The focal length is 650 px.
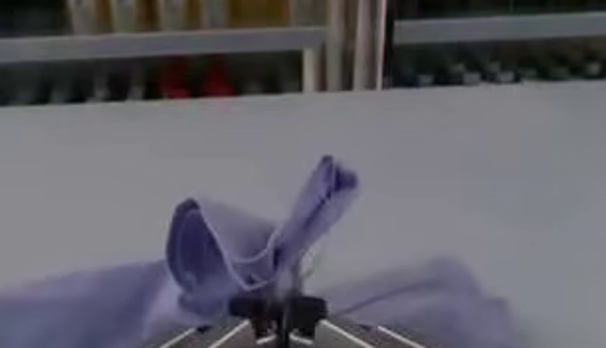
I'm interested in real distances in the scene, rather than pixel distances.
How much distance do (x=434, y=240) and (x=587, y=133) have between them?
0.696 ft

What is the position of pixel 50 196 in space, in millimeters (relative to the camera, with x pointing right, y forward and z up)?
(-168, 418, -15)

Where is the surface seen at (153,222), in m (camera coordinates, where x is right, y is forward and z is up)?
(-0.093, 0.396, -0.030)

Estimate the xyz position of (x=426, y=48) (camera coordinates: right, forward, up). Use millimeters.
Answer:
(259, 1403, 268)

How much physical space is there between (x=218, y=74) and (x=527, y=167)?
0.838 metres

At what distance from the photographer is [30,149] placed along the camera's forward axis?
1.572ft

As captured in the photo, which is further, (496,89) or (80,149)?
(496,89)

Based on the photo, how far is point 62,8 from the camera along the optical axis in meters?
1.035

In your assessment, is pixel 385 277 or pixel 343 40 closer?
pixel 385 277

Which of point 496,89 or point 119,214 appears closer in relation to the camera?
point 119,214

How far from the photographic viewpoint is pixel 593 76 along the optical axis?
1352 mm

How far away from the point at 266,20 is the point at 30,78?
52.1 cm

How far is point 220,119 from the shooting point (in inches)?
20.98

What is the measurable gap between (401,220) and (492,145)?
0.134 metres

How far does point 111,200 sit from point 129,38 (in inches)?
27.08

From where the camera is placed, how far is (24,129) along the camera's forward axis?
1.667 ft

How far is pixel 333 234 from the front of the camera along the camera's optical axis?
0.391 meters

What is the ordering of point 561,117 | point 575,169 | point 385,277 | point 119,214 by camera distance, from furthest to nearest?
point 561,117
point 575,169
point 119,214
point 385,277

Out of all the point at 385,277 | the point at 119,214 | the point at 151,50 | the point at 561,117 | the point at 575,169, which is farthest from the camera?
the point at 151,50

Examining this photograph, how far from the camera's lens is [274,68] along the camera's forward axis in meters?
1.324

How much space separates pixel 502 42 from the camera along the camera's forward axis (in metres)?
1.430

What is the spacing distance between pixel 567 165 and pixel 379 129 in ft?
0.450

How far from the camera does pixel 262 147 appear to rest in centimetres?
49.3
